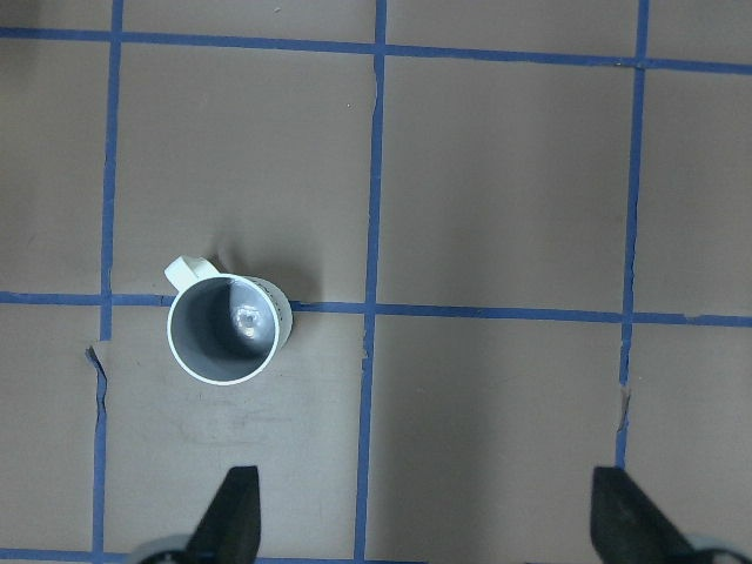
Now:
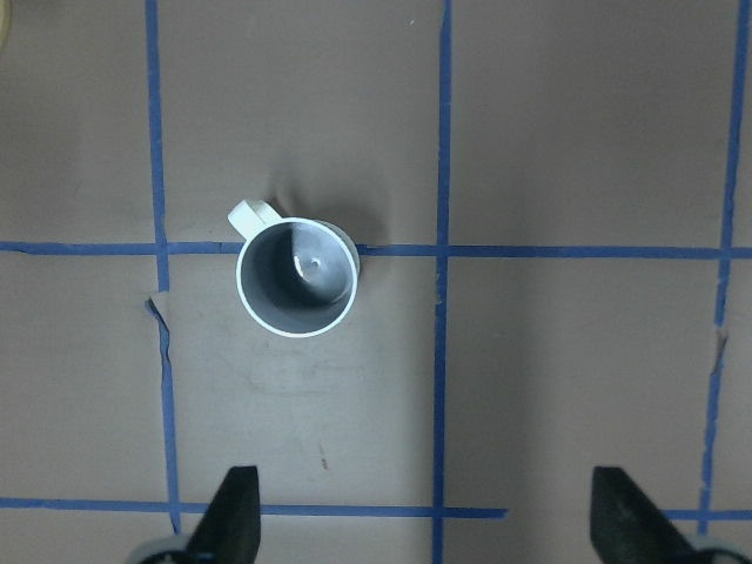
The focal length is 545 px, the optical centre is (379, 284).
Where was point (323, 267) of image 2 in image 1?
[258, 321]
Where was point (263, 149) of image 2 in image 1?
[208, 211]
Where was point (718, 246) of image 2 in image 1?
[621, 311]
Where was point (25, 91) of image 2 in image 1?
out of view
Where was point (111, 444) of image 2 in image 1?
[40, 491]
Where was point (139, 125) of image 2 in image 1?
[93, 185]
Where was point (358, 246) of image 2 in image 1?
[292, 302]
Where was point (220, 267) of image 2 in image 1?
[160, 319]
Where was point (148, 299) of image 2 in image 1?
[89, 347]
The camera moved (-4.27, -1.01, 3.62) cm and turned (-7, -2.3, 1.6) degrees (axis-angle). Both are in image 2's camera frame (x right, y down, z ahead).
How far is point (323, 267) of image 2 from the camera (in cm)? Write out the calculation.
Match in image 1: (258, 321)
Lens distortion: small
Without the rotation = (258, 321) rotated by (7, 2.3, -1.6) degrees = (281, 257)
Disparity in x = 281 - 323 = -42 px
Pixels from centre = 281 - 379 = -98 px
Depth = (focal length * move right - pixels from centre * move ahead) / disparity = (545 * (-4.27) - (-98) * 3.62) / (-42) = (-2327.15 - (-354.76)) / (-42) = -1972.39 / (-42) = 47.0 cm
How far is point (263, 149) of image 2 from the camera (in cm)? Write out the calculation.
Match in image 1: (208, 211)
Lens distortion: small
Without the rotation = (208, 211) rotated by (7, 2.3, -1.6) degrees = (225, 148)
Disparity in x = 225 - 263 = -38 px
Pixels from centre = 225 - 379 = -154 px
Depth = (focal length * move right - pixels from centre * move ahead) / disparity = (545 * (-4.27) - (-154) * 3.62) / (-38) = (-2327.15 - (-557.48)) / (-38) = -1769.67 / (-38) = 46.6 cm
